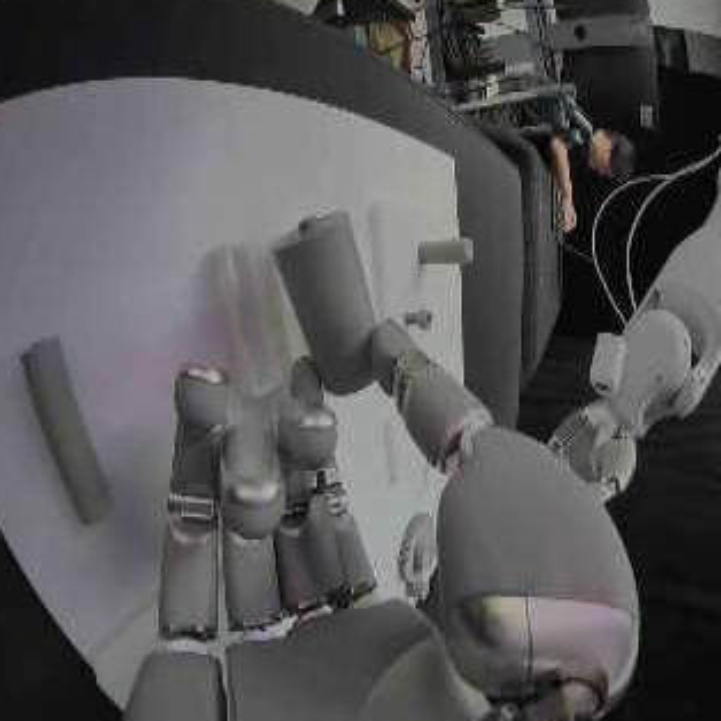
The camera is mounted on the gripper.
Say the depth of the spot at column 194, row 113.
The spot at column 194, row 113 sits about 0.109 m away.

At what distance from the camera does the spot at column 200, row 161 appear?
Estimated at 0.115 m.

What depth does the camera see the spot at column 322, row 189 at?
I'd estimate 0.168 m.

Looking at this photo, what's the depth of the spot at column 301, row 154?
Its depth is about 0.156 m.

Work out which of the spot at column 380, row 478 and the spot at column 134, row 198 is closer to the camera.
It's the spot at column 134, row 198.

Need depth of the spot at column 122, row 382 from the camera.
Maybe 0.097 m.

